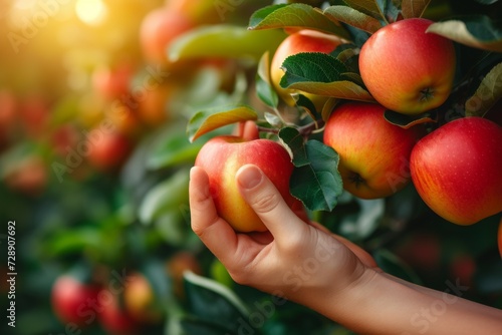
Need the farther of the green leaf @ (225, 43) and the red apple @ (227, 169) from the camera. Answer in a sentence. That's the green leaf.
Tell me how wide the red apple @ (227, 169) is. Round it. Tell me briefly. About 0.07 meters, judging by the image.
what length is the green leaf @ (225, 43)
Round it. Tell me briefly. About 0.11 meters.
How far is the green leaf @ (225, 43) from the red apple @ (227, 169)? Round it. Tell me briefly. approx 0.25 meters
